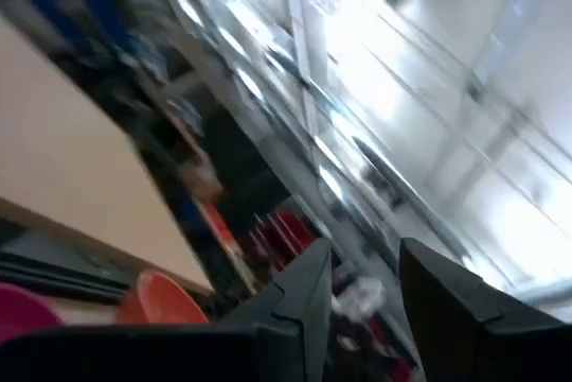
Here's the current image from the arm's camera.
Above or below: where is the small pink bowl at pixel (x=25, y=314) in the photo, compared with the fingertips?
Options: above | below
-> below
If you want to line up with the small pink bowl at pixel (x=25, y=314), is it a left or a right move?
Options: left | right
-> left
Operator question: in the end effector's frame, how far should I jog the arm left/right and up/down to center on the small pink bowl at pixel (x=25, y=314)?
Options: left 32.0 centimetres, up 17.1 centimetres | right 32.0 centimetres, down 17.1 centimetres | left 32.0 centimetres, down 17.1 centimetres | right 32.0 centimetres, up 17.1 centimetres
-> left 32.0 centimetres, down 17.1 centimetres
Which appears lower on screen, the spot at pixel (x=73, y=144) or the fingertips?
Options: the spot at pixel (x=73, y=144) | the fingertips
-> the fingertips
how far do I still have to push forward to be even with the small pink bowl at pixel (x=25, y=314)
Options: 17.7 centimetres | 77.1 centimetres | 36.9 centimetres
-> 17.7 centimetres
